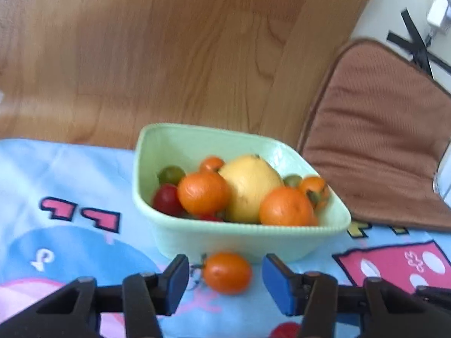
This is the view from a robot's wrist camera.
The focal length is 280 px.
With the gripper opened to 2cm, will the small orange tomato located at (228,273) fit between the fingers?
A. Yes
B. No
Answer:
B.
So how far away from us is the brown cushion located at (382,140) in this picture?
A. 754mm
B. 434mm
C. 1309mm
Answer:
B.
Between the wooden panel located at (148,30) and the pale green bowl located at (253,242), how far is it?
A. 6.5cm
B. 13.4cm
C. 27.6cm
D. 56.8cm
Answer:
C.
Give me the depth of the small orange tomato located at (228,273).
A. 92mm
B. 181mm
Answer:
B.
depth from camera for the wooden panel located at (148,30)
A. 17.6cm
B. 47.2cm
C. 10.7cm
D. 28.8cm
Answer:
D.
